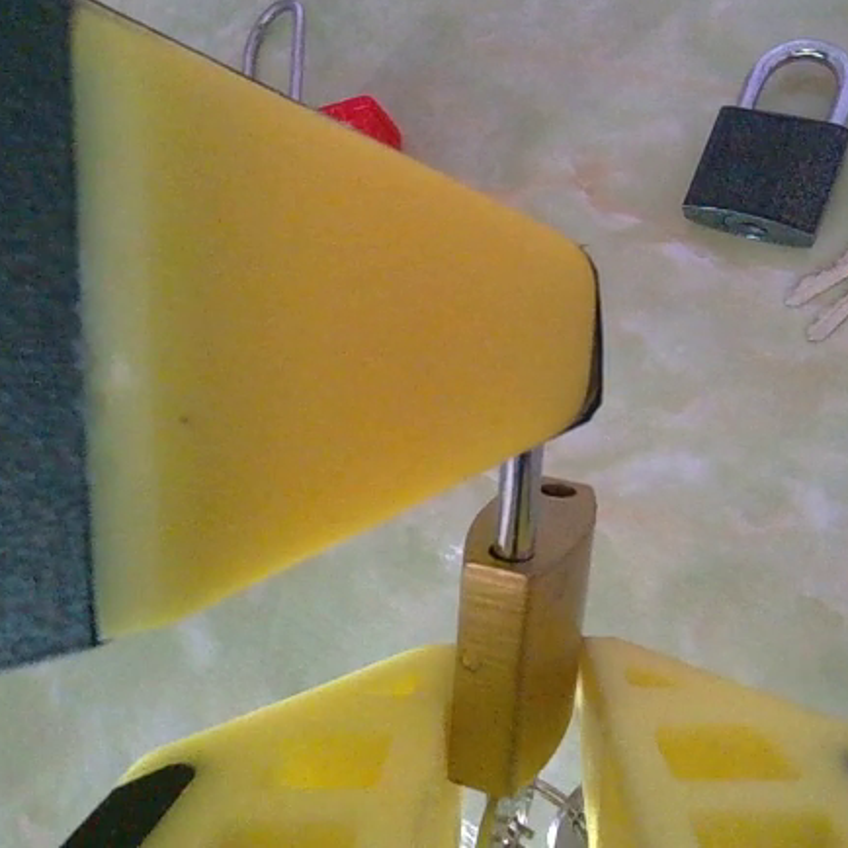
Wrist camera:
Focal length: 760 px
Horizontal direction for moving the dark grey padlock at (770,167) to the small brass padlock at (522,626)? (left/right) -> left
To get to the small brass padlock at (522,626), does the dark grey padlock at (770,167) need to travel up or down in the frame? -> down
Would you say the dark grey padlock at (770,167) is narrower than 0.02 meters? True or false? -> false
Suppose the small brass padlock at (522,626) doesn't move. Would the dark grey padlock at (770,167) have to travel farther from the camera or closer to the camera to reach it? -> closer
